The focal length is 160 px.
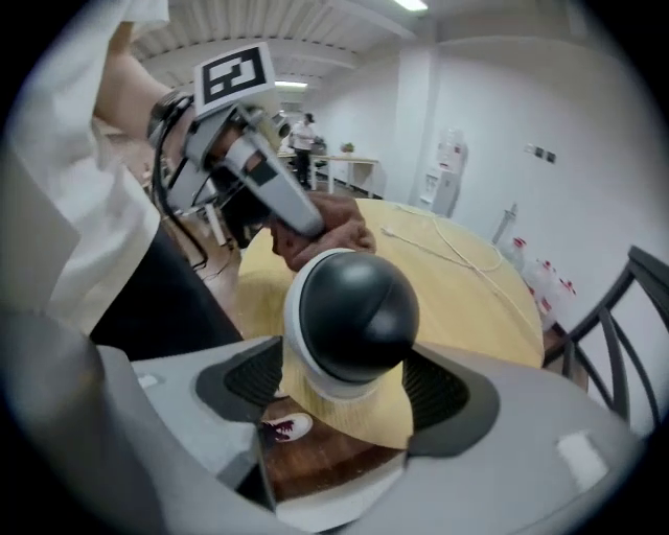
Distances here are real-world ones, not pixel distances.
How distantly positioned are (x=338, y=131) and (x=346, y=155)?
3.163 feet

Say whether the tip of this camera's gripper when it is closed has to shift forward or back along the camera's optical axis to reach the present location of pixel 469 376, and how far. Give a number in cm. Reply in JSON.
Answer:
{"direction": "back", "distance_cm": 7.0}

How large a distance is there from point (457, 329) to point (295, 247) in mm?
194

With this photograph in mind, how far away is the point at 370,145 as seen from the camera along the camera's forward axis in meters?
2.192

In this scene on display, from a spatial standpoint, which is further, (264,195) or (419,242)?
(419,242)

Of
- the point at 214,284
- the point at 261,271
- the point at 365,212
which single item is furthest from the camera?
the point at 214,284

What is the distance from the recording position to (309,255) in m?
0.129

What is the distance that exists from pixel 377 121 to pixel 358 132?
532 mm

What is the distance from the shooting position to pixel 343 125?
8.294 ft

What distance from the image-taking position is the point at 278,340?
0.268 feet

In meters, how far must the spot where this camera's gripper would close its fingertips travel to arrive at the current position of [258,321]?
0.085

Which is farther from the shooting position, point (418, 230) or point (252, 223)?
point (418, 230)

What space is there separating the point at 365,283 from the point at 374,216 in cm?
34.9

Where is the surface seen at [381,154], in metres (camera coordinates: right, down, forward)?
(0.627, -1.667, 2.082)

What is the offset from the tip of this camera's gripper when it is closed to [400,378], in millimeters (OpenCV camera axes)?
(59, 45, 6)

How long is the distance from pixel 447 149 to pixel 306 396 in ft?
6.346

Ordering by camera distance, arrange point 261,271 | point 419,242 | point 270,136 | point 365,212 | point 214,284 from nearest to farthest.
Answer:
point 270,136, point 261,271, point 419,242, point 365,212, point 214,284

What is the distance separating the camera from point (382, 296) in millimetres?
60

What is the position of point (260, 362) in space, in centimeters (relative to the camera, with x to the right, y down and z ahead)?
(-3.7, 4.7, 6.3)

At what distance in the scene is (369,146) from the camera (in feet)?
7.289

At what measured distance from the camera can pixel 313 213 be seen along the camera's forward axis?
0.121 m

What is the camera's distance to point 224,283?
44.93 inches

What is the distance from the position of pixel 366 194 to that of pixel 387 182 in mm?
739

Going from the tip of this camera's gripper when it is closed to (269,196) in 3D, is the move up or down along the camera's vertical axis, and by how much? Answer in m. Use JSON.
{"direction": "up", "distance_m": 0.104}

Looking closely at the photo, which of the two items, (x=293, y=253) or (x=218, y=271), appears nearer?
(x=293, y=253)

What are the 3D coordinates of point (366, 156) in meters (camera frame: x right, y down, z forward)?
(0.454, -1.833, 2.372)

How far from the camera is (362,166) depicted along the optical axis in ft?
8.522
